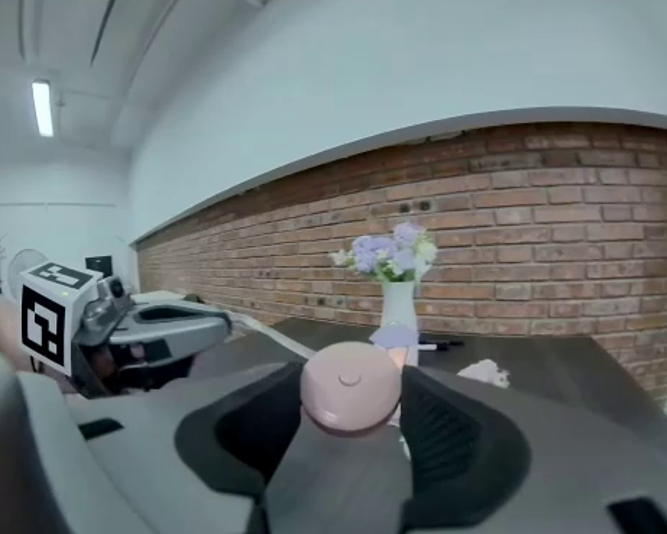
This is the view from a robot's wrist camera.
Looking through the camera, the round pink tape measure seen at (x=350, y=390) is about 10 cm away.
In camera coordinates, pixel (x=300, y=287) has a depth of 102 cm.
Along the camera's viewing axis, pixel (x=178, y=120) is 150 cm out.
